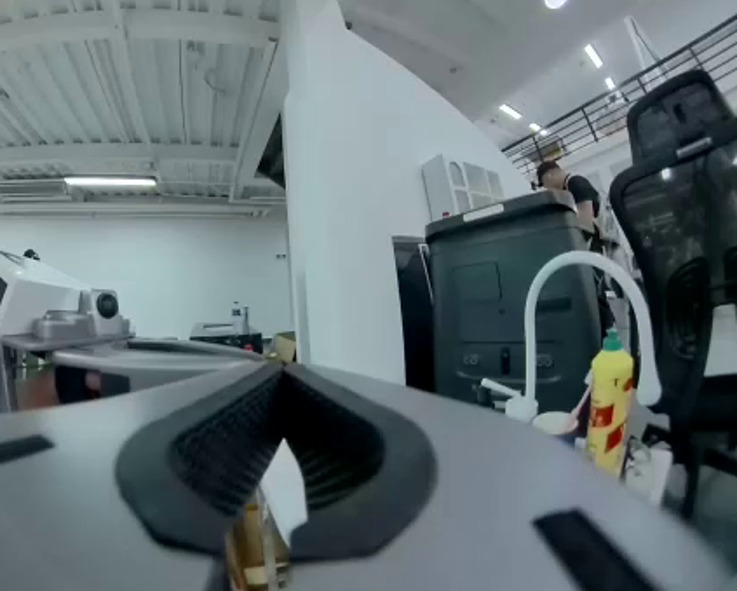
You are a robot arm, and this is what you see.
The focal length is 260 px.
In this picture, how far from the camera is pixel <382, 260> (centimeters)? Its depth is about 85.8 cm.
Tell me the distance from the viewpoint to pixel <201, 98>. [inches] It's about 60.9 in away.
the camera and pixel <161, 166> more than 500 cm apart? no
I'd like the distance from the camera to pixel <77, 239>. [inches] About 91.1 in.
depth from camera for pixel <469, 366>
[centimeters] About 92.1 cm from the camera.
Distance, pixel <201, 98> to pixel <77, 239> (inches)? Around 122.7 in.
